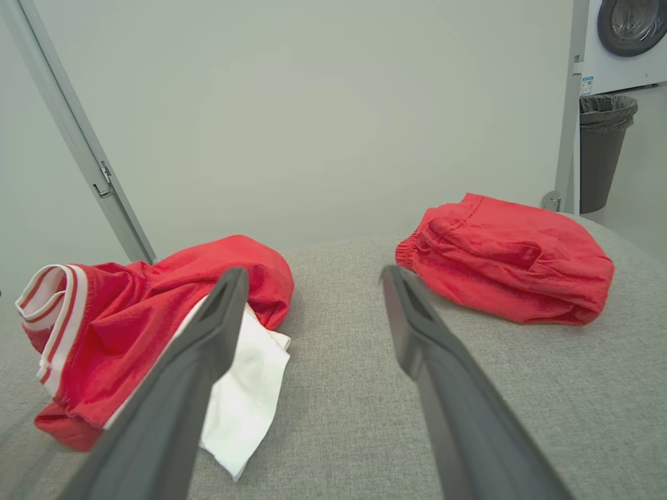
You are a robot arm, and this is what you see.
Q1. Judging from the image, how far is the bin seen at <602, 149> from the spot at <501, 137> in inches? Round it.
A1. 20 inches

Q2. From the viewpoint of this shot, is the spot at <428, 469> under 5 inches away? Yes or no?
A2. No

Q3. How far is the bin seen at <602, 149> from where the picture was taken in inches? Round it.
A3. 39 inches

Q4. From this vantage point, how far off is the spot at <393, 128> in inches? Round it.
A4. 27 inches

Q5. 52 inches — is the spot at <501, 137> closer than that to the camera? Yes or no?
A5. Yes

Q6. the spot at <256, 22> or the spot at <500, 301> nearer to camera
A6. The spot at <500, 301>

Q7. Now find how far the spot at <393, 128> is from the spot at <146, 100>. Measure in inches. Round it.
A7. 19 inches

